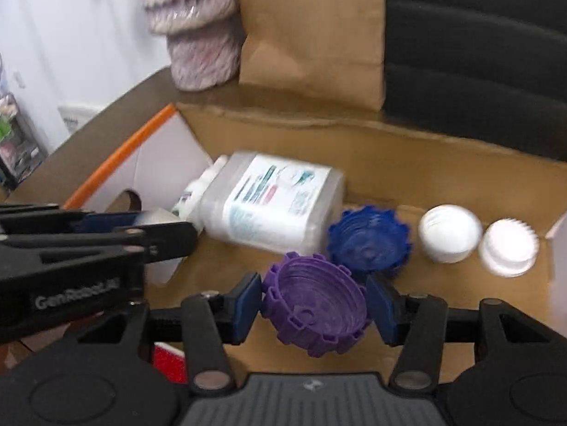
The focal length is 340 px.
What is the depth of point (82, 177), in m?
0.341
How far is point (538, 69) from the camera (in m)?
0.236
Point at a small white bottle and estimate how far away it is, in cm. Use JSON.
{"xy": [273, 204], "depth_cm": 21.2}
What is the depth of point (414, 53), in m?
0.288
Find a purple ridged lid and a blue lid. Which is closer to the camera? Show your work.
Purple ridged lid: at (314, 305), depth ≈ 13.5 cm
Blue lid: at (368, 241), depth ≈ 21.1 cm
Comparison: 13.5 < 21.1
Closer to the camera: purple ridged lid
